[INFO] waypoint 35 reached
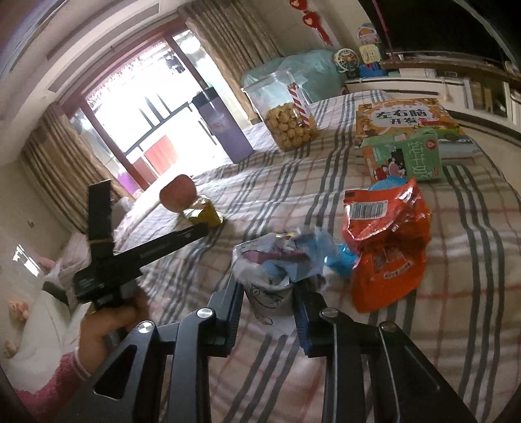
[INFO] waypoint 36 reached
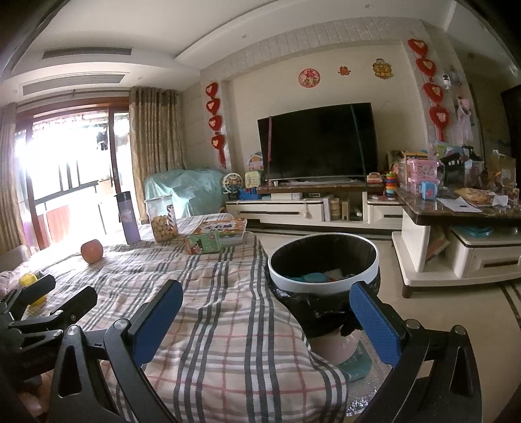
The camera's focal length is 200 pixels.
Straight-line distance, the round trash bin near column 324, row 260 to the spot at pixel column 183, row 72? 117.6 in
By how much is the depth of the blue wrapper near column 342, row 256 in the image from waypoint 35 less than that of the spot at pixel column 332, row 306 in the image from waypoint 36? 4.2 in
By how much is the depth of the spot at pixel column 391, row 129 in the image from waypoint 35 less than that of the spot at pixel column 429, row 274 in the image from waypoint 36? 21.4 in
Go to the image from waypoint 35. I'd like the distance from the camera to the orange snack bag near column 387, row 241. 4.3 in
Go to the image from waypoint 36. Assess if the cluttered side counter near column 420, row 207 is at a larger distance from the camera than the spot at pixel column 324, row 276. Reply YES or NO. YES
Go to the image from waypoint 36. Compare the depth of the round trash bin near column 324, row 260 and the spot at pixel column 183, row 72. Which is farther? the spot at pixel column 183, row 72
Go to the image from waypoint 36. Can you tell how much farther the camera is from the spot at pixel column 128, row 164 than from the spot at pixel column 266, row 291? 76.9 in
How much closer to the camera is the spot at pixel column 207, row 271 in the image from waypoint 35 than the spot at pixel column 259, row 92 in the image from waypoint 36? 72.5 in
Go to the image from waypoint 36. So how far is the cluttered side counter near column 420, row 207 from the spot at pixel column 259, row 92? 85.9 in
